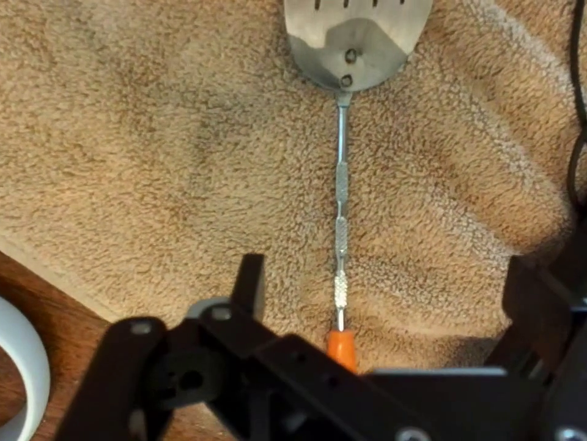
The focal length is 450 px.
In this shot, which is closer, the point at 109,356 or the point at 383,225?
the point at 109,356

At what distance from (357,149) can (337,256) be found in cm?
5.5

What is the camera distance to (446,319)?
23.6cm

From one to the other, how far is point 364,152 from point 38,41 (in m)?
0.15

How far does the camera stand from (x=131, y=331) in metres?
0.10

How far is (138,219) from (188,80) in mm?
68

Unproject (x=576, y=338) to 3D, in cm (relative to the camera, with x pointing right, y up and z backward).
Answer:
(6.2, -2.6, -9.8)

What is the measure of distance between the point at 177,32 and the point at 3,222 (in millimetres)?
115

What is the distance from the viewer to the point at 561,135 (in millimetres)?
234

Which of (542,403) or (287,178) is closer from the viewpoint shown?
(542,403)

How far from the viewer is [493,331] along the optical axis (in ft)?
0.78

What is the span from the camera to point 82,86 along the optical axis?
0.20 meters

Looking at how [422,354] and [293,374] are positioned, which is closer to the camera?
[293,374]

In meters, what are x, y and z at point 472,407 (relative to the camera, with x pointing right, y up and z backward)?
(0.034, -0.036, -0.086)

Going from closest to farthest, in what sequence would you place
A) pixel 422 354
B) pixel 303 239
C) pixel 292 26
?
pixel 292 26 < pixel 303 239 < pixel 422 354

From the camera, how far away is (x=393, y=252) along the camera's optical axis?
0.768 feet

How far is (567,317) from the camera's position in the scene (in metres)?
0.12

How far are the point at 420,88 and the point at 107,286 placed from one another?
7.01 inches

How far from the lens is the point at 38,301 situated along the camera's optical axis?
21.7cm

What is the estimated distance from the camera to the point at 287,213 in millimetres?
217

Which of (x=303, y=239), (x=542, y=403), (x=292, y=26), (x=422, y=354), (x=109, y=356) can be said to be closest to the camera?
(x=542, y=403)

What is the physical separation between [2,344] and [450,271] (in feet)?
0.69

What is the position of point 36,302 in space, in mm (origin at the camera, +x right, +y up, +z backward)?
(-123, -39, -217)
